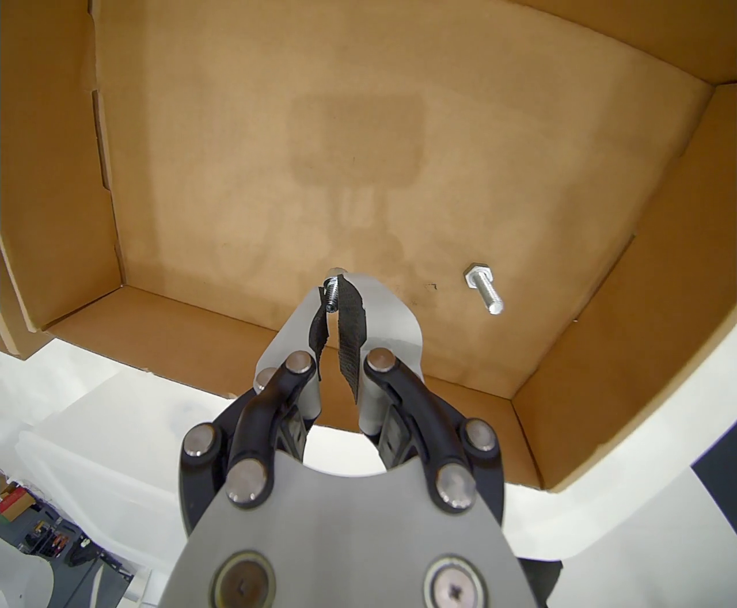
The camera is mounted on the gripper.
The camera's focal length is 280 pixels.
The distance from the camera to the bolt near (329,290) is 5.0 inches.
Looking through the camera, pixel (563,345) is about 6.3 inches away.
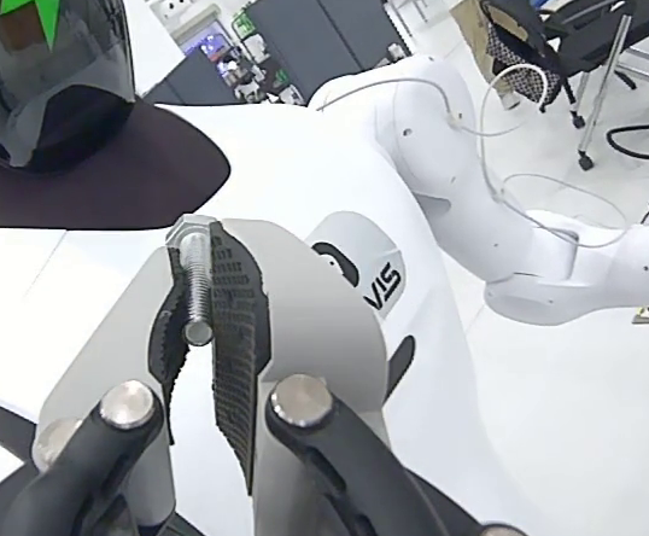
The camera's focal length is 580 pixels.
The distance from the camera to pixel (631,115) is 103.7 inches.
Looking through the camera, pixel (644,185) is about 88.7 inches away.
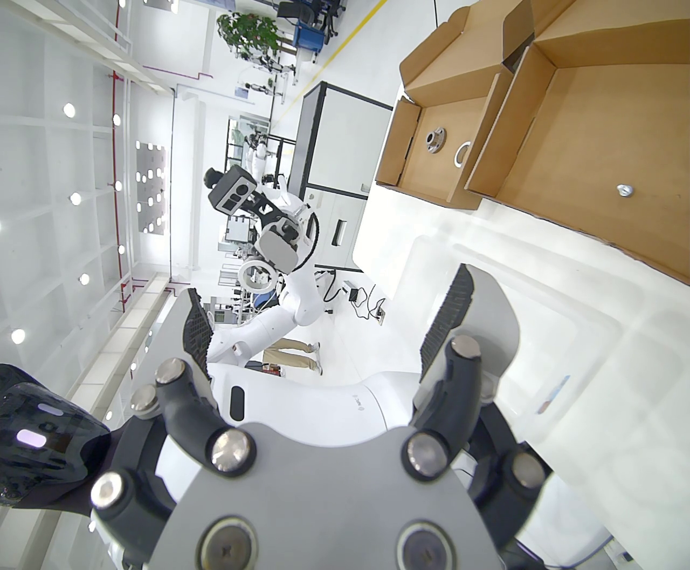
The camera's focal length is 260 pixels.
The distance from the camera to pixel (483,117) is 15.4 inches.
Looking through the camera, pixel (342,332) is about 120.3 inches away.
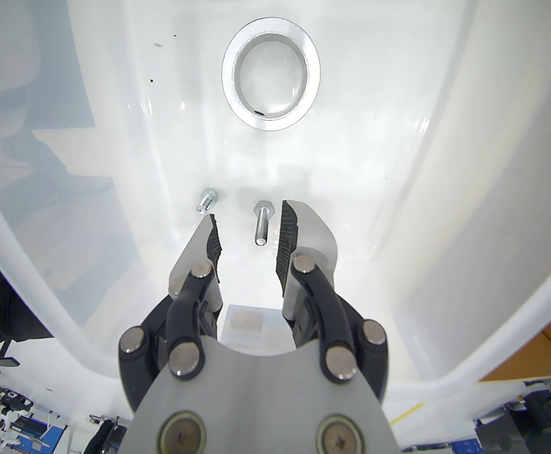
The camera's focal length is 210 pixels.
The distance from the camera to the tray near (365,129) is 4.9 inches.
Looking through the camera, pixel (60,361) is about 78.8 inches away.
